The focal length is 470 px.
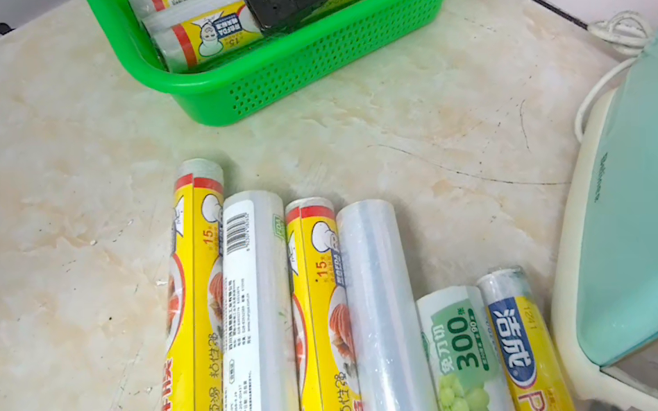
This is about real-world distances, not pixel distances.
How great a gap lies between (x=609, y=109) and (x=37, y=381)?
0.50 metres

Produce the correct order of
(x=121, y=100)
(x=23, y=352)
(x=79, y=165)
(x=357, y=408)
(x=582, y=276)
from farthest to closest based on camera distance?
1. (x=121, y=100)
2. (x=79, y=165)
3. (x=23, y=352)
4. (x=582, y=276)
5. (x=357, y=408)

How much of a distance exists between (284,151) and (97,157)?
0.17m

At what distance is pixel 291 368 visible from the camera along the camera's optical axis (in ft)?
1.04

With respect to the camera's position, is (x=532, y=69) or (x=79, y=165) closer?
(x=79, y=165)

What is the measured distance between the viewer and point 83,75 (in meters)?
0.49

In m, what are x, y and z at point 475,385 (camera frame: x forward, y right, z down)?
(0.295, 0.093, 0.104)

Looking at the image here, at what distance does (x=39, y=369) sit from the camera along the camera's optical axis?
35.9 centimetres

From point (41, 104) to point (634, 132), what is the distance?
20.79 inches

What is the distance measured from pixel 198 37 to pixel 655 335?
42.7 cm

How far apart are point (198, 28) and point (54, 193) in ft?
0.63

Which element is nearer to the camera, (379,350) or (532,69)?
(379,350)

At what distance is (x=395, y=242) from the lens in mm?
351

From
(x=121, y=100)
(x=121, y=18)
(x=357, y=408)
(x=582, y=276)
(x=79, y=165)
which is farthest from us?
(x=121, y=100)

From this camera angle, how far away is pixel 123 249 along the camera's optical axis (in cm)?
40.0

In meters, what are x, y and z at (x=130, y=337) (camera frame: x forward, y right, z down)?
(0.366, -0.147, 0.090)

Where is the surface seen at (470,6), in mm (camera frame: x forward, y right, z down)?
(528, 167, -220)

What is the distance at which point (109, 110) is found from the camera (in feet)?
1.54

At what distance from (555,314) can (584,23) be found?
1.229 ft

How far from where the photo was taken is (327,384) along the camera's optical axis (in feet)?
1.01

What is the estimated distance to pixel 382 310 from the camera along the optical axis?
1.073 feet

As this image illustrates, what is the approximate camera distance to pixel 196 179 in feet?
1.26

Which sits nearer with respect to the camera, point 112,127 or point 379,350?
point 379,350
